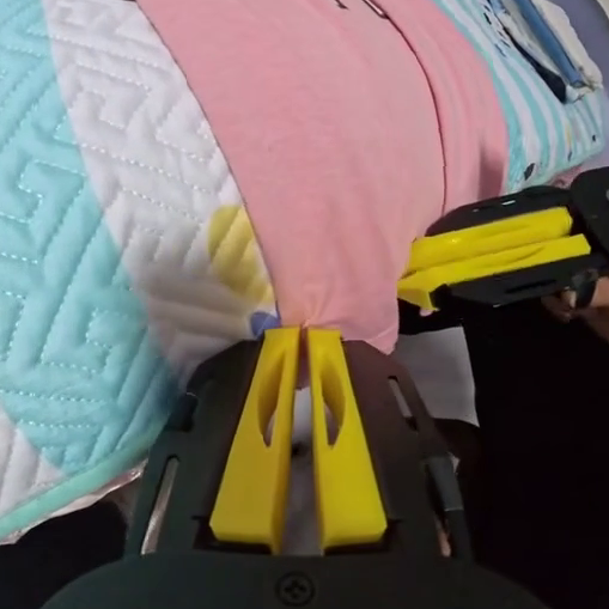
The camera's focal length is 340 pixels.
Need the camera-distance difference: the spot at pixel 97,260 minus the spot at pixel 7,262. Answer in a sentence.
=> The spot at pixel 97,260 sits deeper in the scene than the spot at pixel 7,262, by 27 mm.
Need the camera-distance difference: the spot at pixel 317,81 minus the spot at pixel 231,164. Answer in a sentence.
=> The spot at pixel 317,81 sits deeper in the scene than the spot at pixel 231,164, by 26 mm.
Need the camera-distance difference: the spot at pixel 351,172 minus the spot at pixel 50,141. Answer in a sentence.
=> The spot at pixel 351,172 sits deeper in the scene than the spot at pixel 50,141, by 95 mm.
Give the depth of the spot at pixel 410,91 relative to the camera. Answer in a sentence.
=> The estimated depth of the spot at pixel 410,91 from the camera is 249 mm.
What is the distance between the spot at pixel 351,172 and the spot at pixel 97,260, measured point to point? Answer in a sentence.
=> The vector from the spot at pixel 351,172 to the spot at pixel 97,260 has a length of 158 mm.
